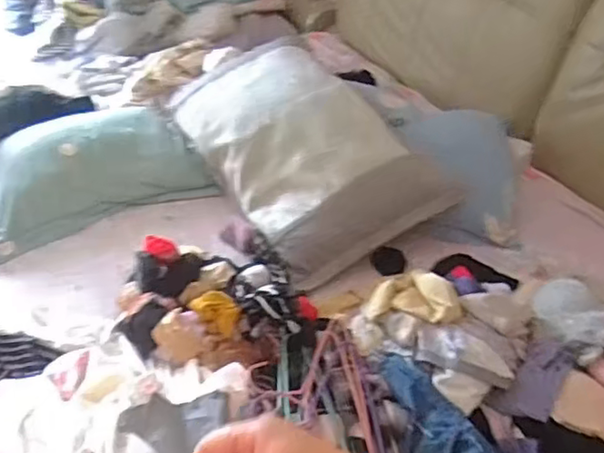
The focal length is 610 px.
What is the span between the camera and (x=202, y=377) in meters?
0.992

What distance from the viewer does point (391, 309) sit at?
3.855 feet

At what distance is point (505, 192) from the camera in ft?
4.572

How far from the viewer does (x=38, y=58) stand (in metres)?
2.086

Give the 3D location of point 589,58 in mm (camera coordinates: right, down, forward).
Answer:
(699, -408, 1499)

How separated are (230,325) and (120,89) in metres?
1.017

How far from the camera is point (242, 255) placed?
1.333m

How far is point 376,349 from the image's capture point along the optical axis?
3.783 ft

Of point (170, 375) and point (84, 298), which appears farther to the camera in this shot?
point (84, 298)

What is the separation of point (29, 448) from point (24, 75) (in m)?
1.540

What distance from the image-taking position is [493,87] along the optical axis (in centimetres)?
178.7

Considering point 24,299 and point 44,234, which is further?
point 44,234

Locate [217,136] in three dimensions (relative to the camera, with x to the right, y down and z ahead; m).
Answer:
(-0.197, -0.209, 1.424)

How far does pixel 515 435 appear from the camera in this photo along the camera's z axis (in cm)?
104.9

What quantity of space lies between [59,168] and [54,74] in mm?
721

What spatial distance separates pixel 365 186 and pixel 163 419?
633 millimetres

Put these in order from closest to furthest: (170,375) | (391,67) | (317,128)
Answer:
(170,375), (317,128), (391,67)

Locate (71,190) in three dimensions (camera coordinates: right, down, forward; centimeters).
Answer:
(-53.8, -8.5, 142.3)

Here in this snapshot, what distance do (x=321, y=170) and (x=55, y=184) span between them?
61.8 centimetres

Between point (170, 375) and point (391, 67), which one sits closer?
point (170, 375)

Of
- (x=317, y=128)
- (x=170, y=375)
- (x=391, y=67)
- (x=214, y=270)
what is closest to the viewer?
(x=170, y=375)

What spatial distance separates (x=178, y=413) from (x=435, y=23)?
4.849 feet

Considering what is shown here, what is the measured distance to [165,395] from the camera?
0.946 meters
